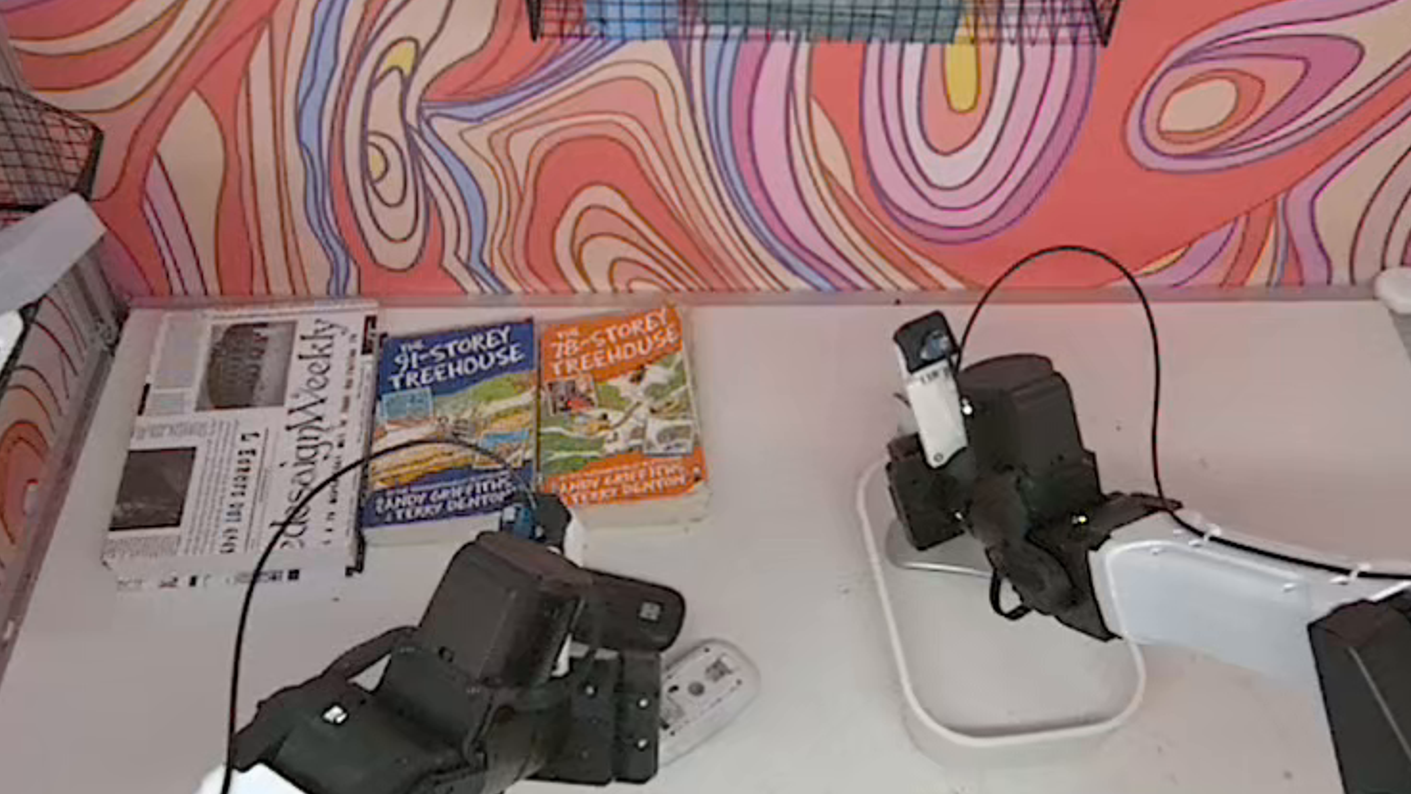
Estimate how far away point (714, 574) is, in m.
1.05
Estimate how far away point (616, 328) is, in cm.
116.6
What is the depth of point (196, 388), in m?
1.11
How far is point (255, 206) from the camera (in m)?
1.18
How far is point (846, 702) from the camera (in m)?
0.98
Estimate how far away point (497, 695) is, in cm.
62.0
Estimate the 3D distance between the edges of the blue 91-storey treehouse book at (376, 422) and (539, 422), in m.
0.13
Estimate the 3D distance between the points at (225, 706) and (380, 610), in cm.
7.8
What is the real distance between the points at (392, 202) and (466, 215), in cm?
6.3
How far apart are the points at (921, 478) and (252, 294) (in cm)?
66.3
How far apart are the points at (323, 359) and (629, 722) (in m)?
0.52
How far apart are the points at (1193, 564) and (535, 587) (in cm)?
31.1
